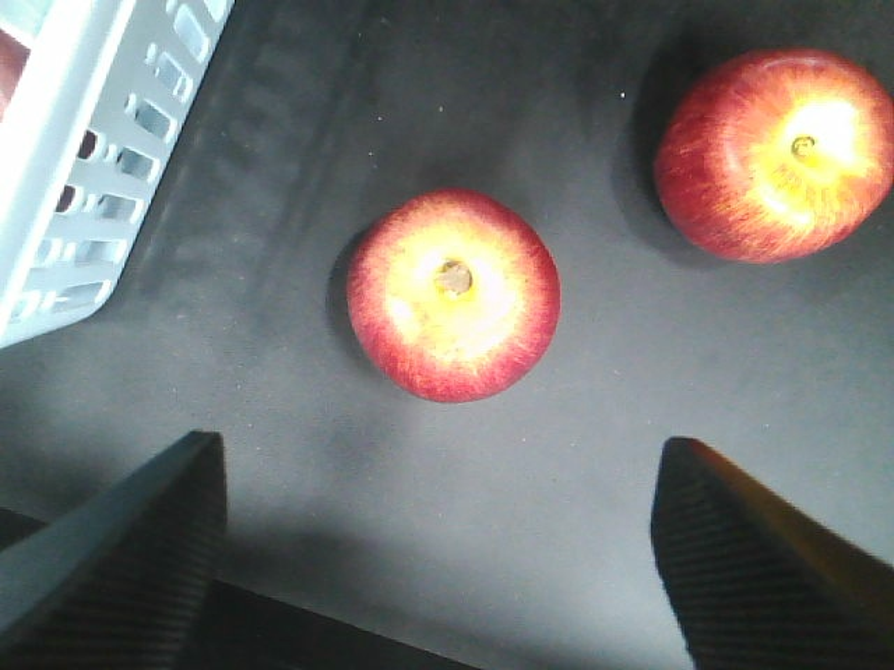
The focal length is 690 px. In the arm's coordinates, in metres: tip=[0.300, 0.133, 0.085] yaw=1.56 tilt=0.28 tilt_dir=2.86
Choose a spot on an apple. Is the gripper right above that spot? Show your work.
Apple: pixel (774, 161)
Where the gripper would land: (419, 362)
Error right in the picture ≈ 0.124 m
Error up in the picture ≈ 0.073 m
Picture right, in the arm's axes = (cos(yaw), sin(yaw)) = (cos(1.56), sin(1.56)) = (0.011, 1.000)
Picture up, in the arm's axes = (-sin(yaw), cos(yaw)) = (-1.000, 0.011)
Move = error right × picture right + error up × picture up = 0.124 × (0.011, 1.000) + 0.073 × (-1.000, 0.011) = (-0.072, 0.125) m
New position = tip + move = (0.300, 0.133) + (-0.072, 0.125) = (0.228, 0.258) m
Distance to move = √((-0.072)² + 0.125²) = 0.144 m
Lined up (within 0.02 m)? 0.144 ≥ 0.02, so no
